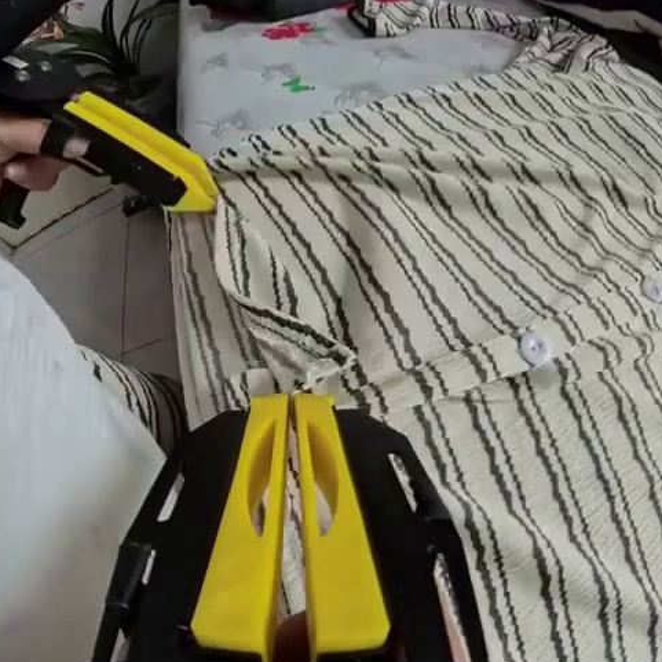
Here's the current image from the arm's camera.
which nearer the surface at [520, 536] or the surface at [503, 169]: the surface at [520, 536]
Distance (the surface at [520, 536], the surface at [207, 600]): 14.7 cm
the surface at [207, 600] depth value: 5.4 cm
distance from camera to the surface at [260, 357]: 20.6 cm
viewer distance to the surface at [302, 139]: 30.2 cm
